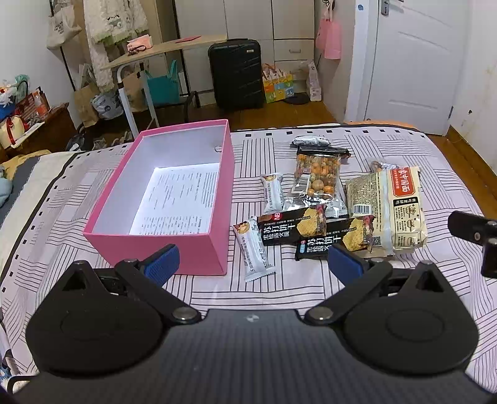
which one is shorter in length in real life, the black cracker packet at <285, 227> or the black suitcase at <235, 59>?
the black cracker packet
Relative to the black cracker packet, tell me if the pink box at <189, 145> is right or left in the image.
left
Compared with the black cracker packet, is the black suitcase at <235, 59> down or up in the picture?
up
